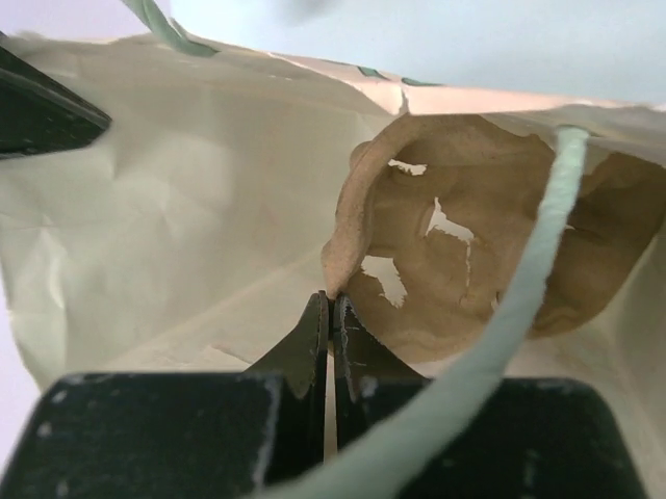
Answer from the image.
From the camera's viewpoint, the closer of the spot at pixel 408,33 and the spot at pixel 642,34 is the spot at pixel 642,34.
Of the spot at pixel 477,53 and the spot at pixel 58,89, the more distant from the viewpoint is the spot at pixel 477,53.
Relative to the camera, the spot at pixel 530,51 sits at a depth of 30.4 cm.
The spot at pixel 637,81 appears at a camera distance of 26.4 cm.
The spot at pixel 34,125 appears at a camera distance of 11.4 cm.
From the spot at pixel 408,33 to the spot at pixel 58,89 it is 33.2 cm.
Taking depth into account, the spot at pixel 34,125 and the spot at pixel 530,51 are 32.1 cm apart.
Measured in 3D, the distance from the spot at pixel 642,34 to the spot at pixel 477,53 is 11.1 cm.
